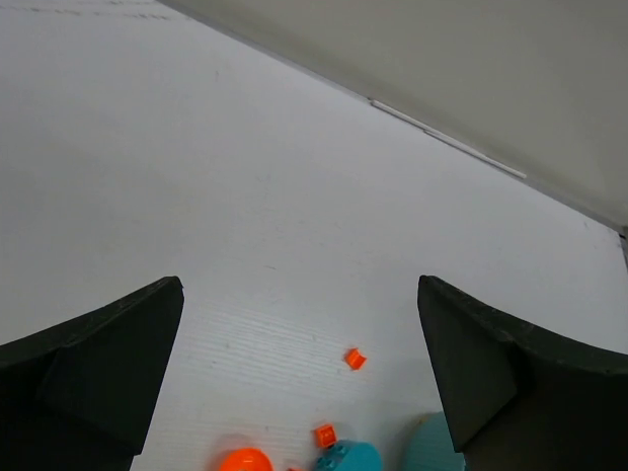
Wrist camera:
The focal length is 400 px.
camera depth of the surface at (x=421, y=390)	43 cm
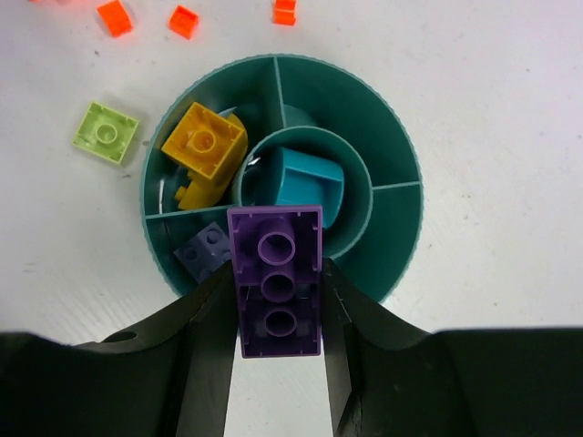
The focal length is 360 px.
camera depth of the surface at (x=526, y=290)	33 cm
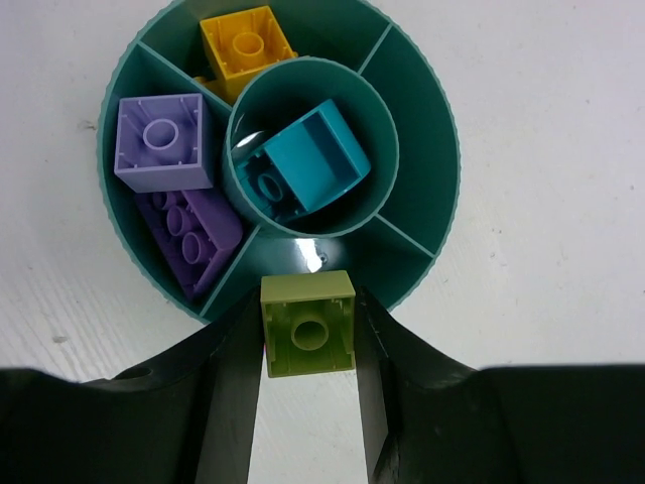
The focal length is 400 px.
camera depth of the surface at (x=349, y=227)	14 cm
